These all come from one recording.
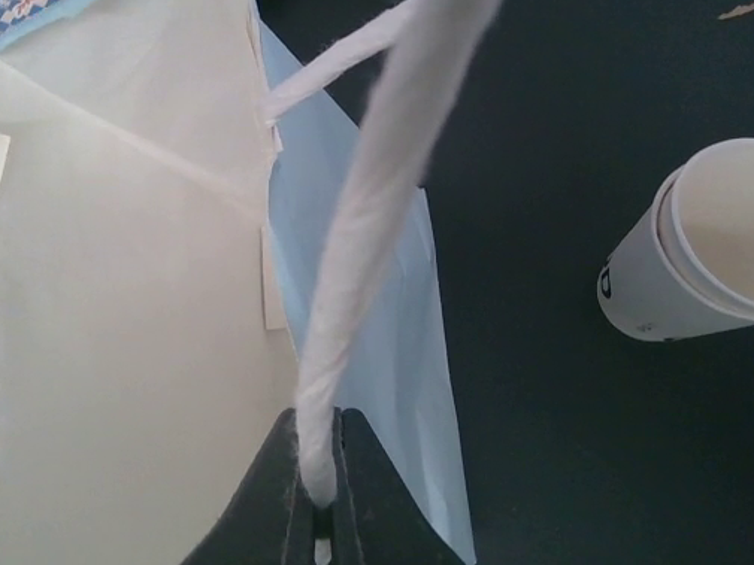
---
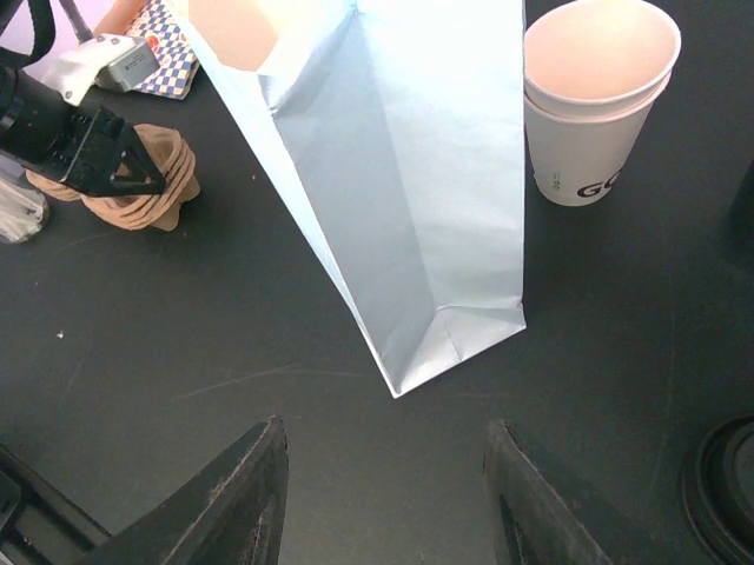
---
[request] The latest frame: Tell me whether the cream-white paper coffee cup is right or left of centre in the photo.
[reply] right
